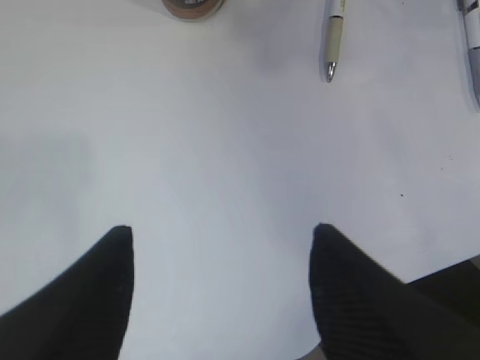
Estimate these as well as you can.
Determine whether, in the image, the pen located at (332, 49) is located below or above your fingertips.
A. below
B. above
B
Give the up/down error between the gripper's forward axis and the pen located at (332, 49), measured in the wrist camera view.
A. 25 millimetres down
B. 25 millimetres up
B
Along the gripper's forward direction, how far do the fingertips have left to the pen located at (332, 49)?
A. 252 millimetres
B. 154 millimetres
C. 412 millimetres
A
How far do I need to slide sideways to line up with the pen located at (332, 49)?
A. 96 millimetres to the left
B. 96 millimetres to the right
B
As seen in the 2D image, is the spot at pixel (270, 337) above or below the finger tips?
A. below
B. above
A
